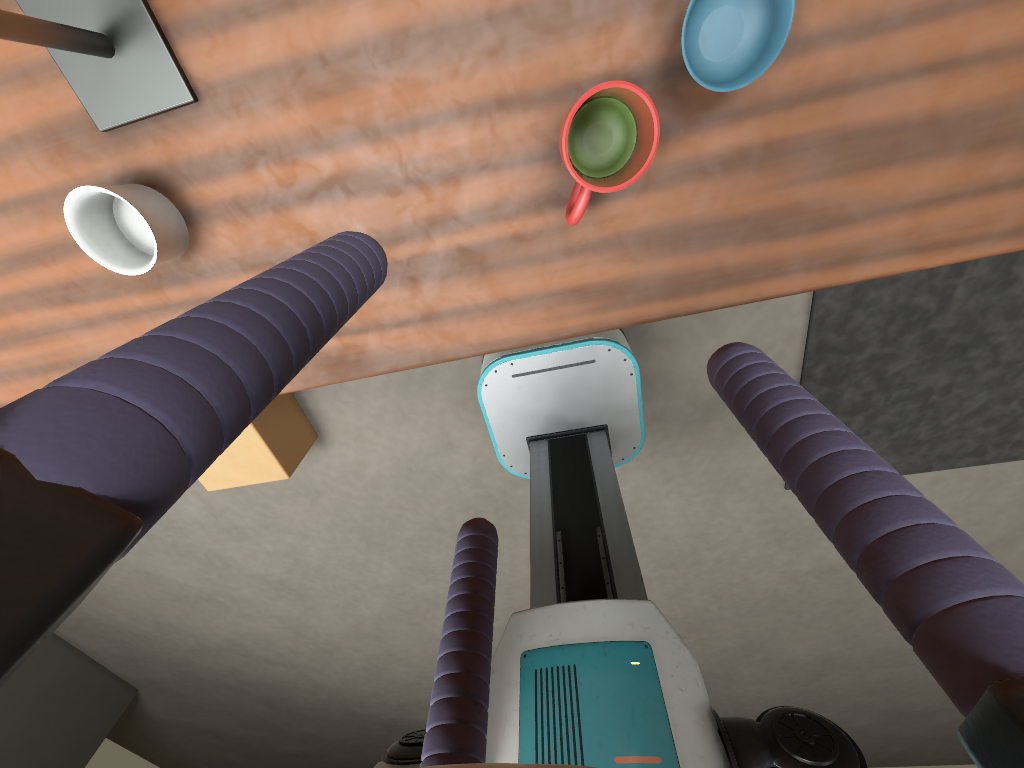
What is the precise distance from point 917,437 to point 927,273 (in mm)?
696

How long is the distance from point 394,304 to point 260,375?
0.458 m

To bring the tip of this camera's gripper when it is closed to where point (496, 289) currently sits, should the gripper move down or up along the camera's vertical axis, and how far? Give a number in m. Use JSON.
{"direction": "up", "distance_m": 0.115}

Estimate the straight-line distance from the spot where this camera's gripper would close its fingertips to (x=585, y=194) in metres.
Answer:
0.277

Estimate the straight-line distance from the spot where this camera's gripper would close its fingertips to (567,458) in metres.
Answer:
1.117

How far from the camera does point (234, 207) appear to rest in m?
0.441

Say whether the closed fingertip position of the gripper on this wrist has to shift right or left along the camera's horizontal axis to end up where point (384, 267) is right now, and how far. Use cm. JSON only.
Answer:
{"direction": "left", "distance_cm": 3.8}

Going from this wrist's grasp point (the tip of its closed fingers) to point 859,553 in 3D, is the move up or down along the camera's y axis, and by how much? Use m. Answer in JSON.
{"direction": "down", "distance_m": 0.024}

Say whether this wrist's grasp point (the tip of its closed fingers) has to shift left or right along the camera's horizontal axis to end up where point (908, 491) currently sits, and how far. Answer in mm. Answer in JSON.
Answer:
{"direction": "right", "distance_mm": 64}

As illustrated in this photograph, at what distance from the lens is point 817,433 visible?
3.35 inches

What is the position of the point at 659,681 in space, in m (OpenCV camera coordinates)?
(0.196, 0.395, 0.543)

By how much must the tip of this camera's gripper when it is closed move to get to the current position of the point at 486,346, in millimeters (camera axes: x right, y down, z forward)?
(-37, -52, 376)

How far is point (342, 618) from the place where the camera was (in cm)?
244.7

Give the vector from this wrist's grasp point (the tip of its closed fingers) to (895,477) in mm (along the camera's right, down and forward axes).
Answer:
(64, 12, -68)

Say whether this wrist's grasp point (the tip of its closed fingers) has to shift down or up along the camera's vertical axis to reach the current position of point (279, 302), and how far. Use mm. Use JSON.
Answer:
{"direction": "up", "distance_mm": 18}

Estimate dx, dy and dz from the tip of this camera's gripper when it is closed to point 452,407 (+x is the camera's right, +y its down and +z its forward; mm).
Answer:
(-239, 88, 1468)

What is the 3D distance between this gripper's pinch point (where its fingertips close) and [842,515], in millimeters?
89

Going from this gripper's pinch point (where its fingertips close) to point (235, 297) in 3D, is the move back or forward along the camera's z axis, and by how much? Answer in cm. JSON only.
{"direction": "back", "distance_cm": 7.9}

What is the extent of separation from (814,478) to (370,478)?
1.924m

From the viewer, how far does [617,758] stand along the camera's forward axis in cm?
47.9
